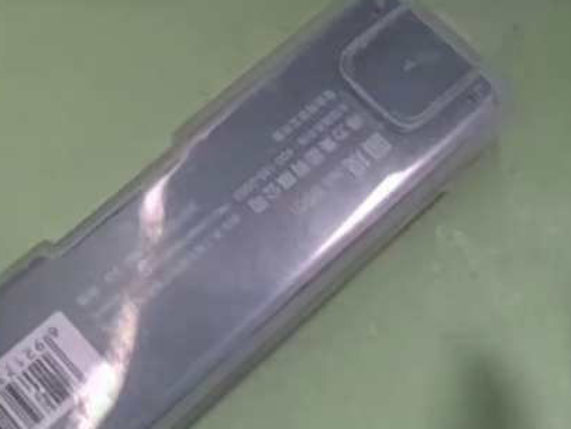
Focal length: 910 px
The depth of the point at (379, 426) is 150 mm.
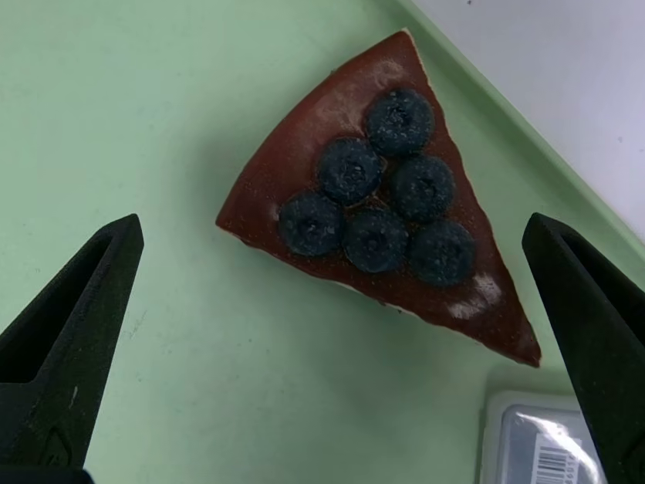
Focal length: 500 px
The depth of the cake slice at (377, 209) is 124 mm.
